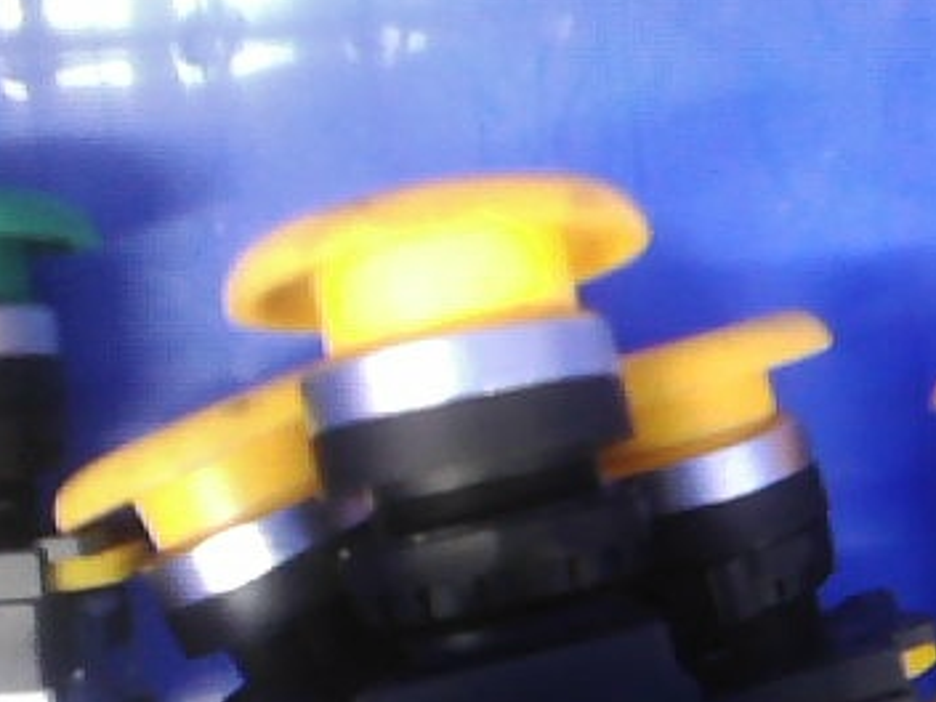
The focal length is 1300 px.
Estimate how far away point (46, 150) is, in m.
0.16
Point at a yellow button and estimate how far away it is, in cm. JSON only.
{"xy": [698, 389], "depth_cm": 13.5}
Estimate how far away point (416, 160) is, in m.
0.16
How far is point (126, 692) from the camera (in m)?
0.15
